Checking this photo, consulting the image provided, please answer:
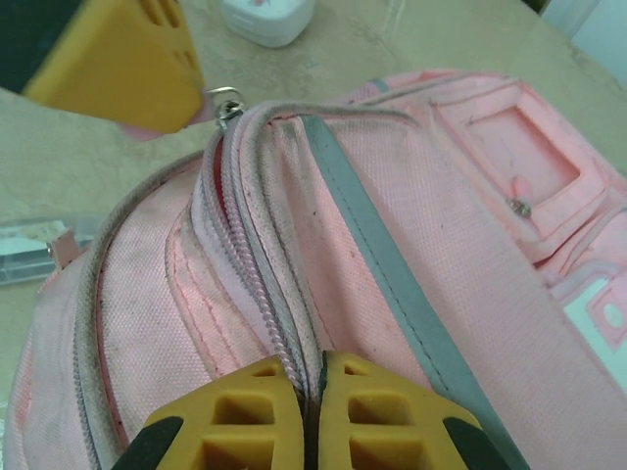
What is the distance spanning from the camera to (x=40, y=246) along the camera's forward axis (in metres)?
0.265

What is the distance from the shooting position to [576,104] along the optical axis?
438 millimetres

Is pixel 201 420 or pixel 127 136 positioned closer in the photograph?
pixel 201 420

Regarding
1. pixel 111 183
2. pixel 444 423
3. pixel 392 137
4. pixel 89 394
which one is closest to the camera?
pixel 444 423

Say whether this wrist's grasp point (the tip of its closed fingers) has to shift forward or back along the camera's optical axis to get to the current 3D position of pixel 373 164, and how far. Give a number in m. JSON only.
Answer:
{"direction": "forward", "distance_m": 0.061}

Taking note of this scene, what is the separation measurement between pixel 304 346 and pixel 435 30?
51.2 cm

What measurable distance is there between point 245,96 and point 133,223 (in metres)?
0.302

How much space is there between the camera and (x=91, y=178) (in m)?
0.319

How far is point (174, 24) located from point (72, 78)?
1.68 inches

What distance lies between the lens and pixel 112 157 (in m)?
0.332

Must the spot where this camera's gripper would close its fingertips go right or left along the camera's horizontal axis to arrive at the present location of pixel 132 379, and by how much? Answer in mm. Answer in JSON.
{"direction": "left", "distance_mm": 45}

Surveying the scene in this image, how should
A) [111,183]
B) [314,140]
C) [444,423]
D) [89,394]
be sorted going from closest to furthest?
[444,423] → [89,394] → [314,140] → [111,183]

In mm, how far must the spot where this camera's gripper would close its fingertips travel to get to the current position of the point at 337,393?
24

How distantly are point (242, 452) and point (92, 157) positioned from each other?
0.338 m

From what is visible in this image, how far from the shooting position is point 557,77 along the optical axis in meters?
0.459

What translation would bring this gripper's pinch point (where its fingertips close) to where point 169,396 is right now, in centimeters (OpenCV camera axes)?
(-3.5, 0.6, 0.1)

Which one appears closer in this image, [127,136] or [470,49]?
[127,136]

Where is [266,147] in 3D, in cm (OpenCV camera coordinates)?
(-1.3, -2.4, 11.0)

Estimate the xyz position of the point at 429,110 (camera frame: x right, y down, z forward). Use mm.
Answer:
(83, -86, 269)

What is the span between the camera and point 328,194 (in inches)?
4.93

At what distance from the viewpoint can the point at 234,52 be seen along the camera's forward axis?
0.419 m

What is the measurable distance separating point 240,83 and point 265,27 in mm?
67

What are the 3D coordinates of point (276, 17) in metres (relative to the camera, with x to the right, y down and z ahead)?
(-0.036, -0.223, 0.396)

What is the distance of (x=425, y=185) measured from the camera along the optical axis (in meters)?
0.172

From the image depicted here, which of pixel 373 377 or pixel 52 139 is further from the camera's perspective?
pixel 52 139

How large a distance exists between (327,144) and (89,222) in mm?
245

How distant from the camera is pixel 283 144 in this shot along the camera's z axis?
0.120 m
